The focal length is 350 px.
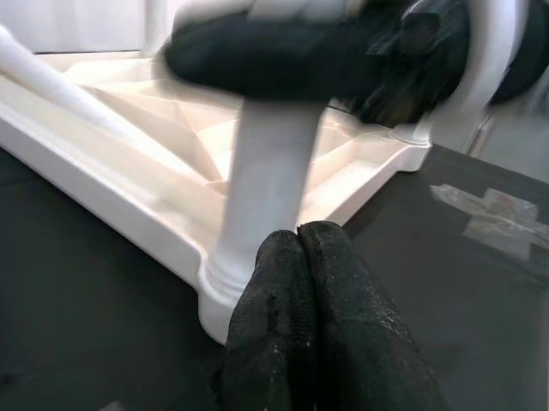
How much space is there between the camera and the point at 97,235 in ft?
0.772

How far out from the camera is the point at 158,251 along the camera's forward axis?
8.08 inches

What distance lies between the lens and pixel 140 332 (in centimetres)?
18.3

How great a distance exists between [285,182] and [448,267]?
0.219 meters

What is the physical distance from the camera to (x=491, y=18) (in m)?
0.089

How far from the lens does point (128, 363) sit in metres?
0.168

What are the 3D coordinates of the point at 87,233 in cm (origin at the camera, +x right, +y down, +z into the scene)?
(-12.9, 1.9, 23.6)

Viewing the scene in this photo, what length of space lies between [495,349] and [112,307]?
0.769 feet

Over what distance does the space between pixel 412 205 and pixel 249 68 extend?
0.327 metres

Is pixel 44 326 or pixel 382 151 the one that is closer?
pixel 44 326

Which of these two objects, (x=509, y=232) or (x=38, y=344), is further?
(x=509, y=232)

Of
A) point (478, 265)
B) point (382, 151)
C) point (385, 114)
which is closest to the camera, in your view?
point (385, 114)

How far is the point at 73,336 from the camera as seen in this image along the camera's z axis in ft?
0.576

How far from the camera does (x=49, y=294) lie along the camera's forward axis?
0.194m

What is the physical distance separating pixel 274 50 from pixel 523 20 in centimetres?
6.6

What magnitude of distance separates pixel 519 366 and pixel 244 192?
0.672ft

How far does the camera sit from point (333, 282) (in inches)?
2.61

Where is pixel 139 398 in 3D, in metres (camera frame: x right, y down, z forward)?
(-0.062, 0.087, 0.156)

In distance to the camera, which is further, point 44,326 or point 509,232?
point 509,232

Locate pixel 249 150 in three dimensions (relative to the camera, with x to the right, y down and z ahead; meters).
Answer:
(-0.011, -0.021, 0.132)

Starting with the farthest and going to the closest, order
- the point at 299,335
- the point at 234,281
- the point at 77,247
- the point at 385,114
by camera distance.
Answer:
the point at 77,247
the point at 234,281
the point at 385,114
the point at 299,335

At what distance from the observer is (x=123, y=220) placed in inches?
8.48

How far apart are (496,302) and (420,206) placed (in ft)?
0.446
